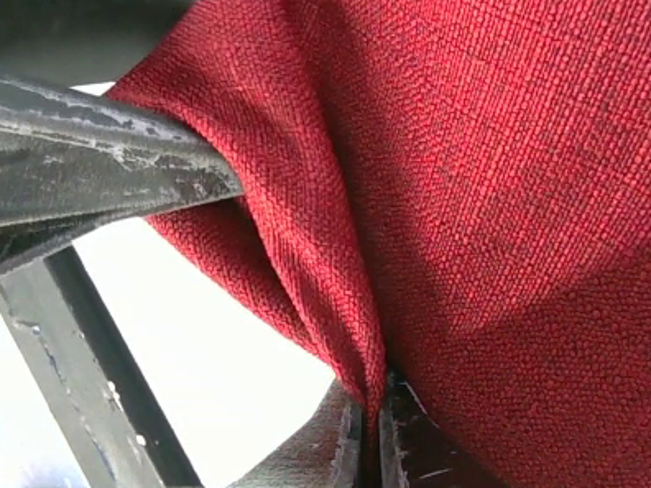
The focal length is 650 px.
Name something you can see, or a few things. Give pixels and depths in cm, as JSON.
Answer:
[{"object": "napkin", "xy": [618, 183], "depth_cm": 9.1}]

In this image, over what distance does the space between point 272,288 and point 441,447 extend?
2.21 inches

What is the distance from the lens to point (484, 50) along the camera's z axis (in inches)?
3.98

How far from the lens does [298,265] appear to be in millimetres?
122

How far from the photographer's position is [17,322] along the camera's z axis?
0.393 metres

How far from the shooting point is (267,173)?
0.385ft

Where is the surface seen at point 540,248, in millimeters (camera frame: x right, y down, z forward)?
(35, 1, 101)

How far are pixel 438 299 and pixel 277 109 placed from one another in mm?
45

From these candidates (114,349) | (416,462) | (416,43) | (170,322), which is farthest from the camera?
(114,349)

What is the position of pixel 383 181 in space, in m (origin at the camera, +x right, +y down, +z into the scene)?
(0.011, -0.011, 0.120)

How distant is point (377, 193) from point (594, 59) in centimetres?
4.6

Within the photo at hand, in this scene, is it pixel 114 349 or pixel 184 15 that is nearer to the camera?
pixel 184 15

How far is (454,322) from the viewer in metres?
0.117

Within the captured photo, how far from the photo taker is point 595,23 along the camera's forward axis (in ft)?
0.287

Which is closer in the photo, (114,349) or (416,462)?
(416,462)

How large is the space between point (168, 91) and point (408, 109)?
44 millimetres

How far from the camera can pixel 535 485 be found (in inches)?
4.43

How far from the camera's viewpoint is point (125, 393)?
0.313 m
